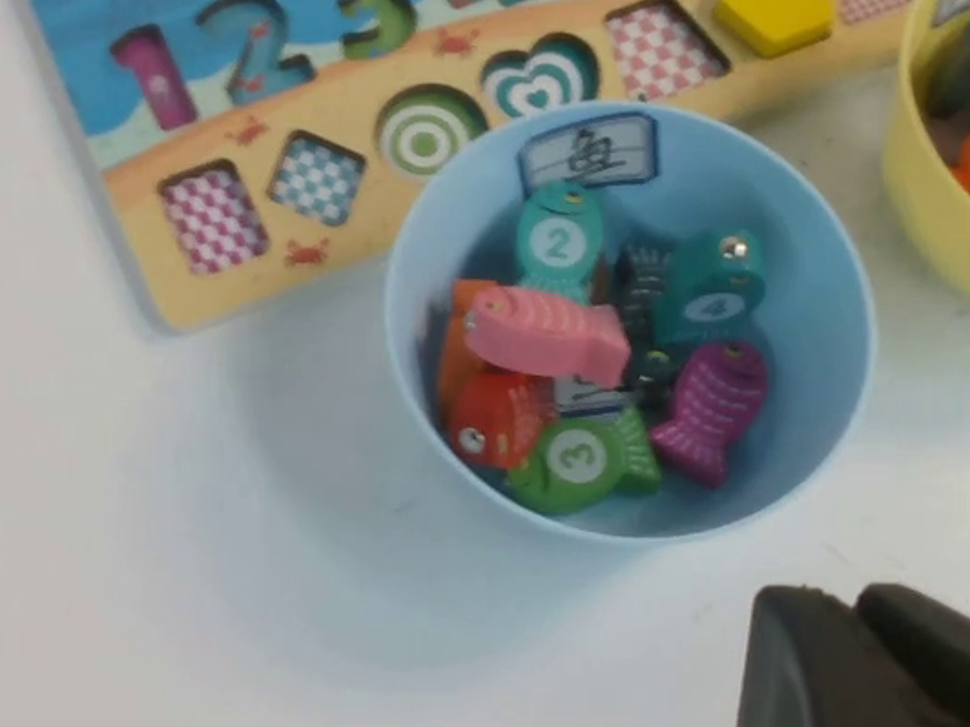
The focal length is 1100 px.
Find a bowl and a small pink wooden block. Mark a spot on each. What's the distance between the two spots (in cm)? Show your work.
Bowl: at (717, 179), depth ≈ 29.2 cm
Small pink wooden block: at (531, 332), depth ≈ 27.1 cm
Offset across the image ≈ 6.6 cm
Depth offset = 29.2 - 27.1 = 2.1 cm
Total distance = √(offset across the image² + depth offset²) = √(6.6² + 2.1²) = 6.9 cm
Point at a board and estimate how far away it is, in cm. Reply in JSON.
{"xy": [265, 132], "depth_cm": 31.9}
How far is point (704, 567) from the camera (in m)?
0.30
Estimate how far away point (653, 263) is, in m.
0.30
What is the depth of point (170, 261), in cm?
30.8
